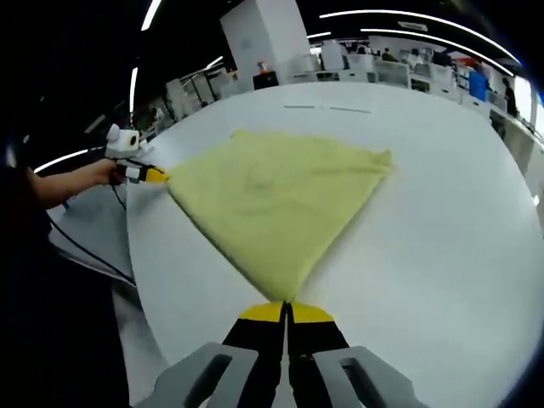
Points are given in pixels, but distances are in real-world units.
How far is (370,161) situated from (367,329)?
0.637 feet

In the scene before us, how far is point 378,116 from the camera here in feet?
1.071

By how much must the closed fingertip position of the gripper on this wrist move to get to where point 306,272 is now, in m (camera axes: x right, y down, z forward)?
(0.007, -0.014, 0.006)

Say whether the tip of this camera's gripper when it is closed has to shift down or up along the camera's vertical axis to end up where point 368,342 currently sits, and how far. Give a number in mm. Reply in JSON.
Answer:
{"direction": "down", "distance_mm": 27}

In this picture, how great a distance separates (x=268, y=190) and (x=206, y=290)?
127 mm

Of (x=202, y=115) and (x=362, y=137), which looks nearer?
(x=362, y=137)

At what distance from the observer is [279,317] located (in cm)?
8.5

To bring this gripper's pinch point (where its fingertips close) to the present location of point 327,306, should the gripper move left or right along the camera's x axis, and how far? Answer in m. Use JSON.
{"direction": "right", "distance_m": 0.021}

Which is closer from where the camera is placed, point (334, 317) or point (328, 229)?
point (334, 317)

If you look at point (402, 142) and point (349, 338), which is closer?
point (349, 338)

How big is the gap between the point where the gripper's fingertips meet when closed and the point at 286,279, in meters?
0.013

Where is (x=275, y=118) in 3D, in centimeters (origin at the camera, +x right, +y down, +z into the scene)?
(-1.7, -27.4, 43.9)

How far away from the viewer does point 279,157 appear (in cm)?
25.7

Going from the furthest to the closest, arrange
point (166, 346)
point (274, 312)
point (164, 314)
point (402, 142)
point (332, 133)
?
point (332, 133)
point (402, 142)
point (164, 314)
point (166, 346)
point (274, 312)

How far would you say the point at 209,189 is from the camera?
249 millimetres

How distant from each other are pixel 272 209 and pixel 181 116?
5.948 metres

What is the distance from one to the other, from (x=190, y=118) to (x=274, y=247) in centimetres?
156.4

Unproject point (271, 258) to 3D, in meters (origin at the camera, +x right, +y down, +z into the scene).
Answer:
(-0.009, 0.034, 0.148)

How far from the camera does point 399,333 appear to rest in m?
0.085

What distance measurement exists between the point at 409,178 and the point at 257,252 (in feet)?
0.642

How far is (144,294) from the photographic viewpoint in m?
0.160

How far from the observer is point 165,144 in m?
0.740

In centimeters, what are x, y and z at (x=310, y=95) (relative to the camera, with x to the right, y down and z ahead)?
(11.3, -48.9, 58.9)

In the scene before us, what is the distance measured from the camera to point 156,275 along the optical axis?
173 mm

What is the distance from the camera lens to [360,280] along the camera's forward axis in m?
0.121

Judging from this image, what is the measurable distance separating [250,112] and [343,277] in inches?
26.28

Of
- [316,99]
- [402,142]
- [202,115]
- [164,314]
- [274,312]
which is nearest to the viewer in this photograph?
[274,312]
